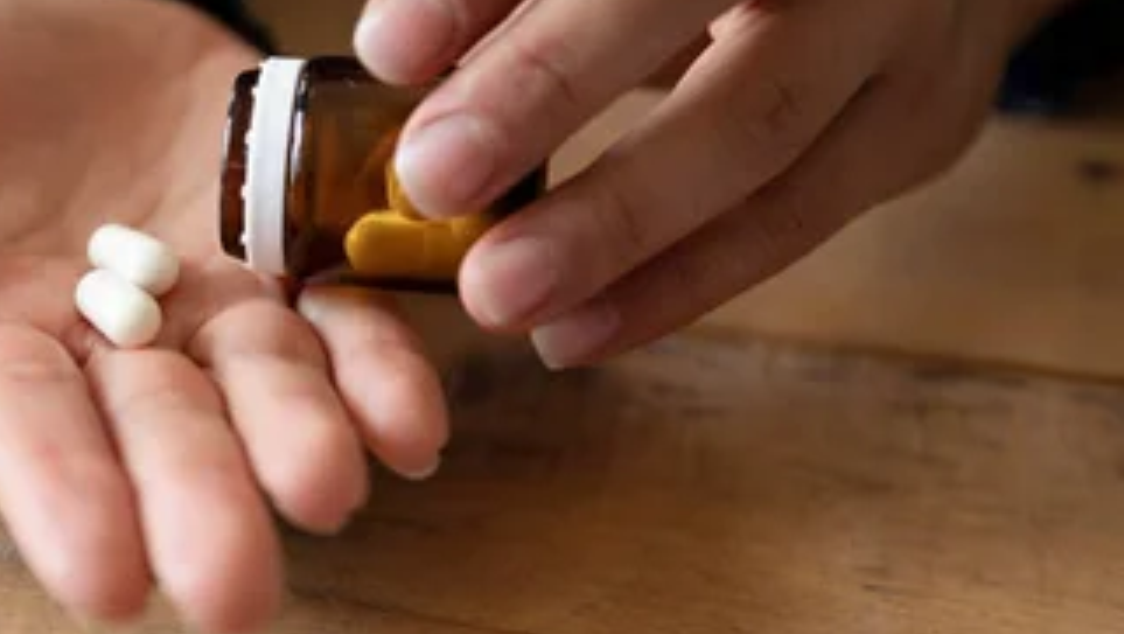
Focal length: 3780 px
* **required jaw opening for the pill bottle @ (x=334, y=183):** 3.7 centimeters
